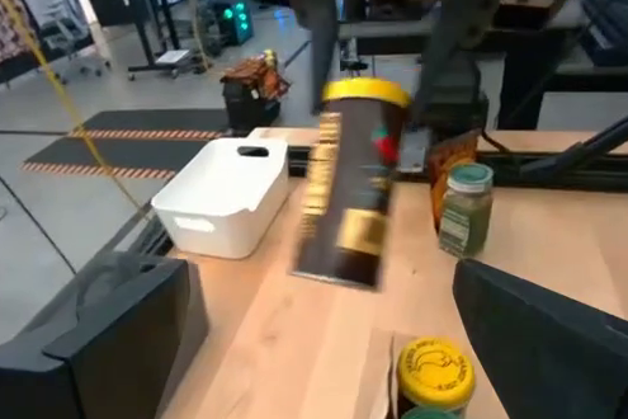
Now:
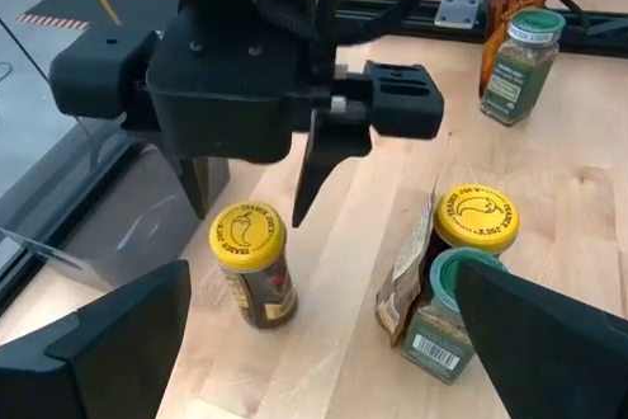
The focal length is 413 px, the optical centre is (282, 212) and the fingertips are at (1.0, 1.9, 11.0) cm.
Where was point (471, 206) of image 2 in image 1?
[428, 360]
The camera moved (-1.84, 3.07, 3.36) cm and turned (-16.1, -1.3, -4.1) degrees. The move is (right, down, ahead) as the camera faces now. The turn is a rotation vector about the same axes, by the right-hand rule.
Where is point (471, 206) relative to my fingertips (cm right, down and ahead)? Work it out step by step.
In image 1: (428, 360)
Lens distortion: small
Corrected for the turn = (428, 360) rotated by (16.1, 1.3, 4.1) degrees = (423, 248)
Disparity in x = 423 − 471 = -48 px
Pixels from centre = 423 − 282 = 141 px
Depth = (focal length × move right − pixels from centre × move ahead) / disparity = (413 × (-1.84) − 141 × 3.36) / (-48) = (-759.92 − 473.76) / (-48) = -1233.68 / (-48) = 25.7 cm
Right of the camera = (x − centre x) × depth / focal length = (471 − 282) × 25.7 / 413 = 11.8 cm
Down from the camera = (y − centre y) × depth / focal length = (206 − 212) × 25.7 / 413 = -0.4 cm
Offset = (right, down, depth) − fingertips = (11.8, -0.4, 25.7) − (1.0, 1.9, 11.0) = (10.8, -2.3, 14.7) cm
Between the fingers? no
